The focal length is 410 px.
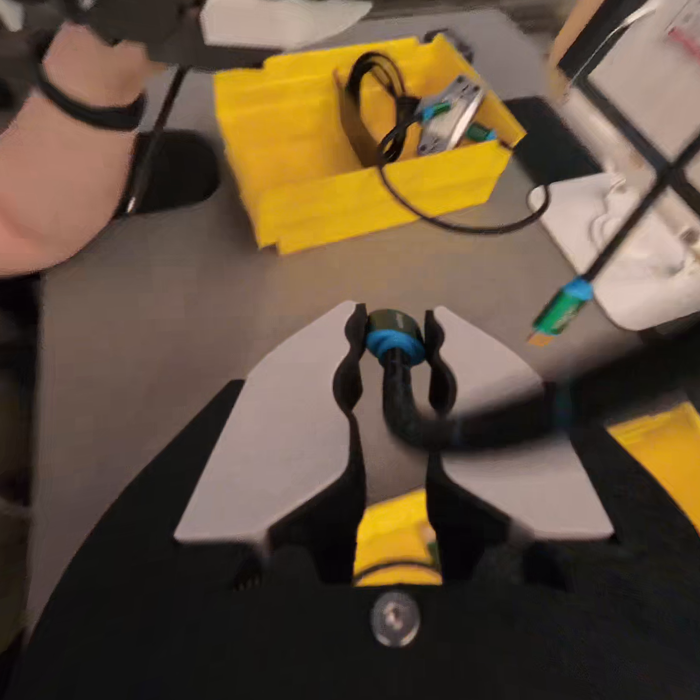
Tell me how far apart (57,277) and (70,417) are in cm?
16.0

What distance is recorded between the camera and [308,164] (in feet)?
1.73

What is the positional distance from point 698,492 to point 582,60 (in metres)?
0.40

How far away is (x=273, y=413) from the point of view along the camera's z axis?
0.09m

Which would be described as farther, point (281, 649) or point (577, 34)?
point (577, 34)

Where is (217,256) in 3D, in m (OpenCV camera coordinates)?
(-0.141, -0.104, 0.468)

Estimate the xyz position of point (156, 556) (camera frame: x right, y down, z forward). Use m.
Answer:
(-0.028, 0.030, 0.066)

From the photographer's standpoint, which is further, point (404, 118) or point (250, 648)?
point (404, 118)

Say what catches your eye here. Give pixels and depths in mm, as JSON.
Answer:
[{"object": "grey table", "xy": [178, 293], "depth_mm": 448}]

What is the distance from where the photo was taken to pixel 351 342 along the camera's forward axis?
4.40 inches

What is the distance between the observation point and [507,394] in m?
0.09

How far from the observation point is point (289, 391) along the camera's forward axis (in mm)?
95

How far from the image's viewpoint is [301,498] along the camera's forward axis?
71 millimetres

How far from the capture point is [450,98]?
1.388ft

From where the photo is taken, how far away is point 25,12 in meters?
2.08

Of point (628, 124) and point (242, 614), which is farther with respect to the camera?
point (628, 124)

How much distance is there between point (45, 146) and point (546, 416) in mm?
423
